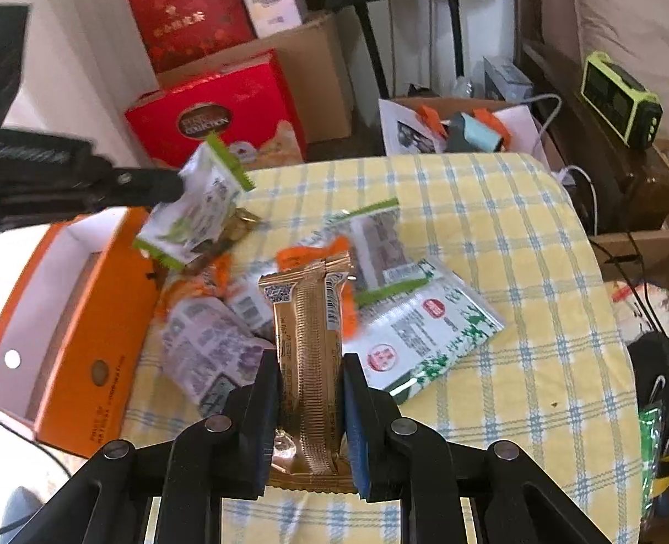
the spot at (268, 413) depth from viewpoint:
8.2 centimetres
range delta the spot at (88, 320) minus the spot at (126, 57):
-32.1 centimetres
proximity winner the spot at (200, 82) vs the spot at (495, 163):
The spot at (495, 163)
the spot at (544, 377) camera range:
18.1 centimetres
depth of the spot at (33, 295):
27.4 centimetres
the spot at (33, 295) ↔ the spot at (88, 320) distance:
18.9 centimetres
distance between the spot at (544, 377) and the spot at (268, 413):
18.6 centimetres
